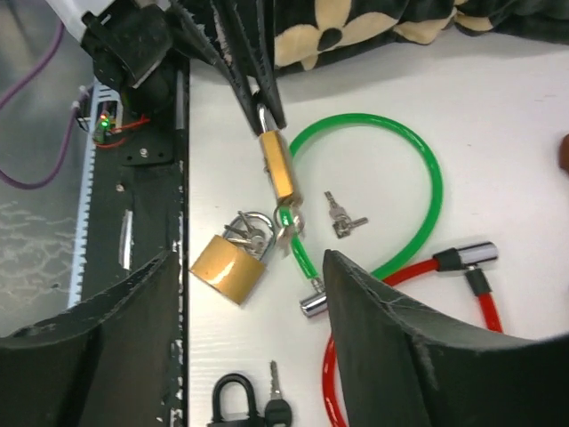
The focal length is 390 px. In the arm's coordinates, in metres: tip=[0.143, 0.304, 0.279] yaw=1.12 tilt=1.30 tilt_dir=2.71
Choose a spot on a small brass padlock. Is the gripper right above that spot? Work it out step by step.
Small brass padlock: pixel (229, 267)
Where the gripper would land: (268, 335)
Offset right in the image ≈ -0.039 m
Offset up in the image ≈ 0.068 m
Image right, in the arm's axes = (cos(yaw), sin(yaw)) = (cos(1.12), sin(1.12)) = (0.436, 0.900)
Image up, in the arm's axes = (-sin(yaw), cos(yaw)) = (-0.900, 0.436)
Move = offset right × image right + offset up × image up = -0.039 × (0.436, 0.900) + 0.068 × (-0.900, 0.436) = (-0.078, -0.005) m
New position = tip + move = (0.143, 0.304) + (-0.078, -0.005) = (0.065, 0.299) m
Length of the move = √((-0.078)² + (-0.005)²) = 0.078 m
Lined up (within 0.02 m)? 0.078 ≥ 0.02, so no
